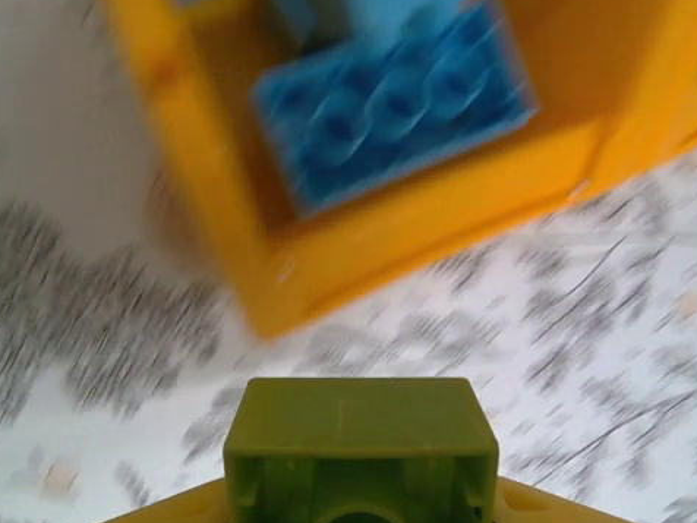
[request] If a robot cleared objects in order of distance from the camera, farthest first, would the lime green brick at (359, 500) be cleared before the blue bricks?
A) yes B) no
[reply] B) no
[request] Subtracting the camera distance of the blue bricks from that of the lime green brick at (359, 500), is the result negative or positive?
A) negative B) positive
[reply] A) negative
